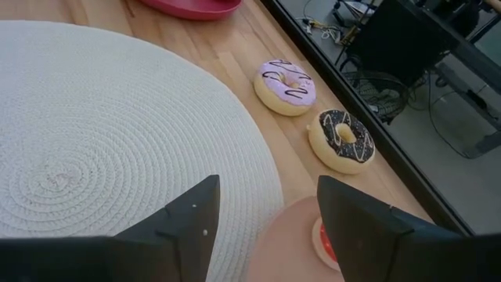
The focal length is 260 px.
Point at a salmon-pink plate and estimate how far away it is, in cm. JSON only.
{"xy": [286, 261], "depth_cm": 21.1}
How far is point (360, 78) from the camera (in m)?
1.30
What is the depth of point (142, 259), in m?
0.04
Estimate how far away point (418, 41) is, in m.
1.72
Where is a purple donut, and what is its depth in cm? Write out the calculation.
Pixel: (282, 74)
Edges: (267, 62), (312, 103)
Span in the image = sqrt((312 - 267)**2 + (103 - 62)**2) = 61 px
True span ~ 7.6 cm
Distance = focal length * true span / span in the image = 260 * 7.6 / 61 = 32.4 cm
